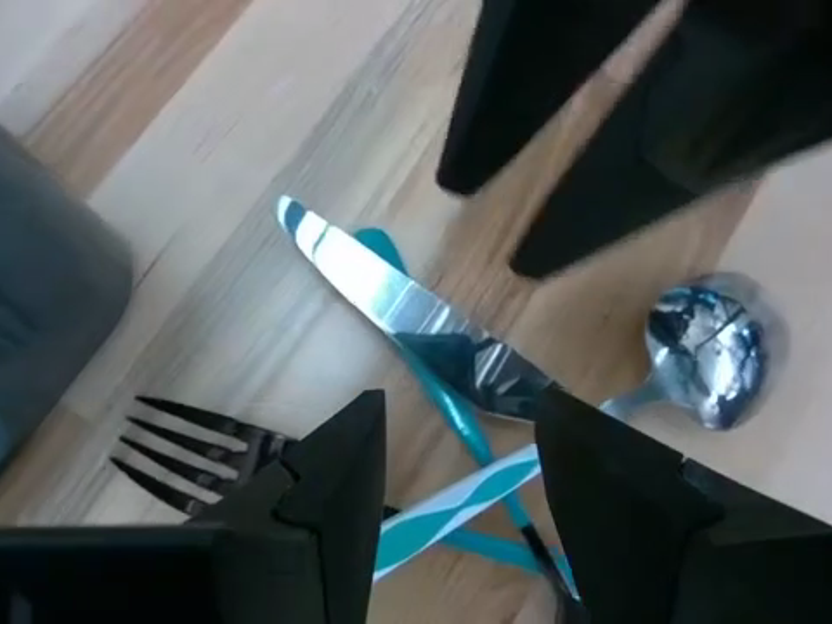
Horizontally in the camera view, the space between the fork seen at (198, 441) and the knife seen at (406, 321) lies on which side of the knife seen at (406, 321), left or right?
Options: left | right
left

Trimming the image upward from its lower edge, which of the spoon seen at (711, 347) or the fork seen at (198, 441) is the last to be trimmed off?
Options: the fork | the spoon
the spoon

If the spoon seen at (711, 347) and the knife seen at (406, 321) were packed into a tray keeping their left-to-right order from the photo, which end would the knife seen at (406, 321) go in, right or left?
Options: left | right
left

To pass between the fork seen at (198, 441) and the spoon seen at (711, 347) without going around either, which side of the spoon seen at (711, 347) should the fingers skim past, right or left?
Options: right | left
left

